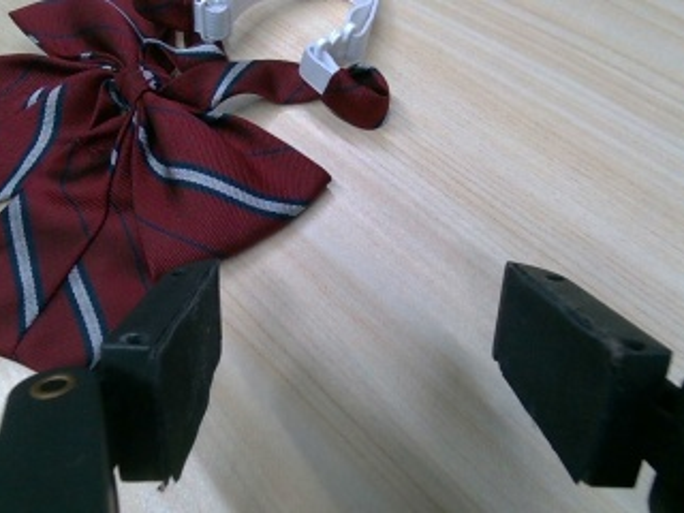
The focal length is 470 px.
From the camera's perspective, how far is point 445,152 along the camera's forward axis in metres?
0.148

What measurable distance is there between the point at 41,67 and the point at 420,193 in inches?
5.46

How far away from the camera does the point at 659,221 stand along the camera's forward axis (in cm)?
13.8

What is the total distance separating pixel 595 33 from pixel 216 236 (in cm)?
14.8

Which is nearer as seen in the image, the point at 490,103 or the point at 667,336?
the point at 667,336

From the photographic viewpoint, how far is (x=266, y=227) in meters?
0.132

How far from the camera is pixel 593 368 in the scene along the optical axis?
6.8cm

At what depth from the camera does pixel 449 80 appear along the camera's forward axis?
160 mm

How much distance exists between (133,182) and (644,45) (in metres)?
0.175

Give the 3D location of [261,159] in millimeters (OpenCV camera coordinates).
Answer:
(-25, -30, 140)

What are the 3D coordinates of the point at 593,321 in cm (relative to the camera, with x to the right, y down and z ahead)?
(3.7, 1.0, 7.1)

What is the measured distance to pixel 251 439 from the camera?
0.115 m

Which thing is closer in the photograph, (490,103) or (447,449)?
(447,449)

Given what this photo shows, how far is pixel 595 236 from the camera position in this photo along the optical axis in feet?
0.447

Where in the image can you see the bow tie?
(75,182)

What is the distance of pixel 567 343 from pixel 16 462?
0.247 ft

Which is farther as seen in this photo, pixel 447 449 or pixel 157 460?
pixel 447 449

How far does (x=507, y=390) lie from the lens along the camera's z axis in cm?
12.0
